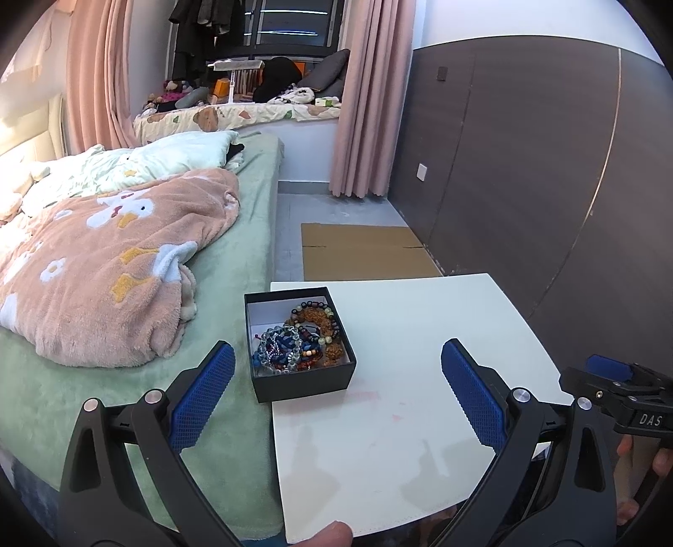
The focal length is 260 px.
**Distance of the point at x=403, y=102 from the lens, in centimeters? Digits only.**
145.3

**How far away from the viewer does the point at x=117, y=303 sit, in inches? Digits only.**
9.3

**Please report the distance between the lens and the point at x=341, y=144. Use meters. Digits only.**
1.508

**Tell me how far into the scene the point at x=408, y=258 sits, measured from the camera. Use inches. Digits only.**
51.9

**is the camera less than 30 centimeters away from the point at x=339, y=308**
no

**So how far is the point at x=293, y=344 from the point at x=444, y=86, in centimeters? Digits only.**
145.6

